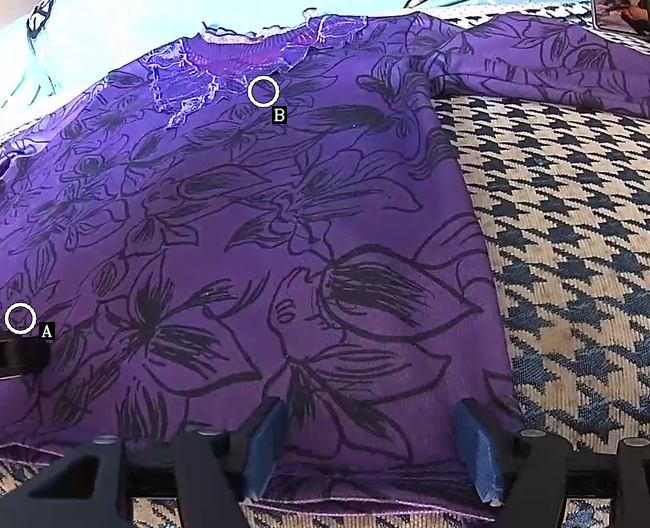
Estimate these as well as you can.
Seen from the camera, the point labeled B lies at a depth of 16.3 inches.
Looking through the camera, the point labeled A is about 9.8 inches away.
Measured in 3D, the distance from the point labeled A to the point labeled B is 11.1 inches.
